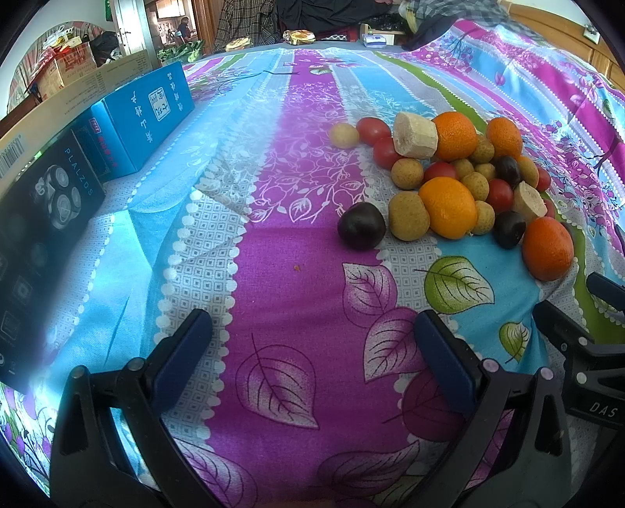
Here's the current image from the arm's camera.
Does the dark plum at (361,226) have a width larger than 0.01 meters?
Yes.

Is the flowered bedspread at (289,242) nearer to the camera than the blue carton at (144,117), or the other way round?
The flowered bedspread.

